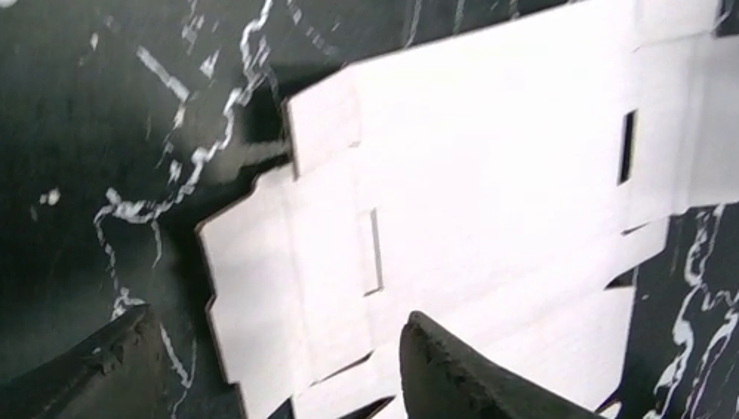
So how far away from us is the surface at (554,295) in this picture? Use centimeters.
The depth of the surface at (554,295) is 27.7 cm.
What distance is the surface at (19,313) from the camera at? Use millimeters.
The surface at (19,313) appears at a camera distance of 155 mm.
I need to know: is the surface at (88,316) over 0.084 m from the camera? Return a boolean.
true
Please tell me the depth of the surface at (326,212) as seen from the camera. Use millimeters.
The surface at (326,212) has a depth from the camera of 195 mm.
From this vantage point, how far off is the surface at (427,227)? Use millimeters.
The surface at (427,227) sits 224 mm from the camera.
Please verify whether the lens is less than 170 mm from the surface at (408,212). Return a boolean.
false
